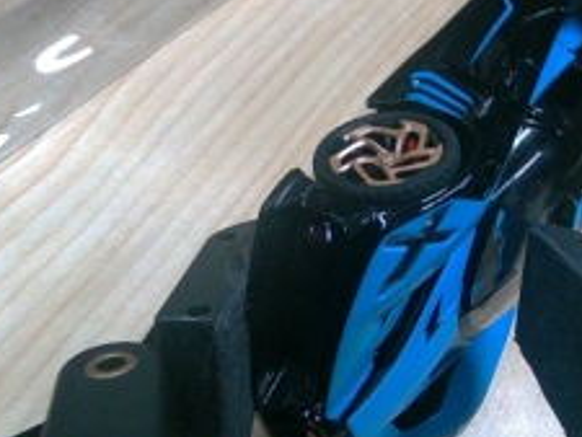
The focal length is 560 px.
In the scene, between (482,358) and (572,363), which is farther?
(482,358)

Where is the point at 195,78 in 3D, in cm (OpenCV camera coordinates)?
(-2.9, -4.4, 18.3)

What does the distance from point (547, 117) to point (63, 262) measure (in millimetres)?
112

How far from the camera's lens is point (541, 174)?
9.9 centimetres

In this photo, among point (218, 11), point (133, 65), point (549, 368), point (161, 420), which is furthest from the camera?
point (218, 11)

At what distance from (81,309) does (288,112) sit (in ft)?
0.281

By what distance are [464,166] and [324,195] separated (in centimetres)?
2.4

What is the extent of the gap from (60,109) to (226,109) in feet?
0.152

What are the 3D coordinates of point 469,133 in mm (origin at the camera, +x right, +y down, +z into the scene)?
(31, -15, 97)

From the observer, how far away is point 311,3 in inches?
8.50

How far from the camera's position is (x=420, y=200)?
0.289ft

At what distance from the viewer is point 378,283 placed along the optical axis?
3.36 inches

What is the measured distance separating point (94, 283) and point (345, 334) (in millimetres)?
74

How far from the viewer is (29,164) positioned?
0.156 meters

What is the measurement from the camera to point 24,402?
11.9 centimetres

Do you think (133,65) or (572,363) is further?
(133,65)

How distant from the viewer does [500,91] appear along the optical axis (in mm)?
102

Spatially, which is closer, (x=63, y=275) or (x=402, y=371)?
(x=402, y=371)

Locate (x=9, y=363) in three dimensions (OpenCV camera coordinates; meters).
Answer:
(-0.059, 0.031, 0.123)

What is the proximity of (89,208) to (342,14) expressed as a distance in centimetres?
12.2

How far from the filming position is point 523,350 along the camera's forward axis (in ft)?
0.305

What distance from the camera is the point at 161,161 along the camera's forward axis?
161mm

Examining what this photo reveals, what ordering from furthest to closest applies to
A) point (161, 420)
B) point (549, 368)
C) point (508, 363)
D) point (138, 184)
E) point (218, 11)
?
1. point (218, 11)
2. point (138, 184)
3. point (508, 363)
4. point (549, 368)
5. point (161, 420)
